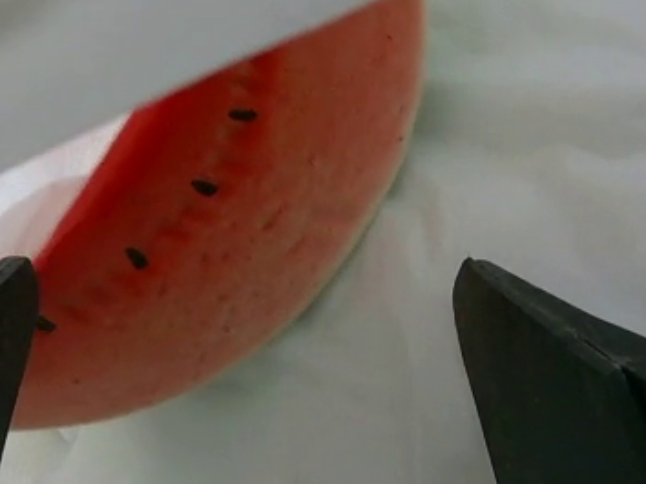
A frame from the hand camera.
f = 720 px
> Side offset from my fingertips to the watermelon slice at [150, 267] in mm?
left: 18 mm
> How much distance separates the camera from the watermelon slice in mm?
141 mm
